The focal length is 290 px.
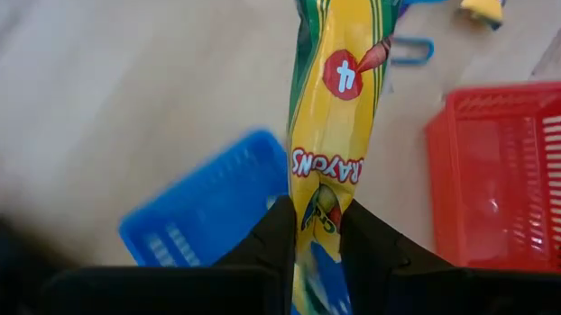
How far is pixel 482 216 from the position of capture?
0.739ft

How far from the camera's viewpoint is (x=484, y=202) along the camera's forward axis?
0.740ft

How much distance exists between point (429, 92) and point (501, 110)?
0.180 ft

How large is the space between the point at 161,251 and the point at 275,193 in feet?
0.288

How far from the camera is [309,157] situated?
0.081 meters

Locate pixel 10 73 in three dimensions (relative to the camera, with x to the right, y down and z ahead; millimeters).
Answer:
(-200, -62, 217)

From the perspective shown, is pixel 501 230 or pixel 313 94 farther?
pixel 501 230

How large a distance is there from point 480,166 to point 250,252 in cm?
22.9

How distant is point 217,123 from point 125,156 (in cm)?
7.4

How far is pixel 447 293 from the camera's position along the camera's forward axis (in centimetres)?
3.9

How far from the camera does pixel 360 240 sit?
0.240 feet

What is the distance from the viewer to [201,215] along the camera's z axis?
0.224 m

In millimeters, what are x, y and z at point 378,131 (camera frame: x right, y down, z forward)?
(75, -20, 222)

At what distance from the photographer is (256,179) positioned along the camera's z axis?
0.731ft

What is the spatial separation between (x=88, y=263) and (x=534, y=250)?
0.347 meters

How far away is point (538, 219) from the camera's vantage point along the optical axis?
0.738 ft

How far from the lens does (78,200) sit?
222 millimetres

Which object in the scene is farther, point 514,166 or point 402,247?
point 514,166

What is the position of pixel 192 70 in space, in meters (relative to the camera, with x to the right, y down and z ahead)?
(-0.065, -0.065, 0.218)

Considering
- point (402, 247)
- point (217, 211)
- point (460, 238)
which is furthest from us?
point (217, 211)

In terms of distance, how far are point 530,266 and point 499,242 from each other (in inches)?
1.19

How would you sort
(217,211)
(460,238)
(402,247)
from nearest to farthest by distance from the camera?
1. (402,247)
2. (460,238)
3. (217,211)

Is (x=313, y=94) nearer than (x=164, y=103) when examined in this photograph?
Yes
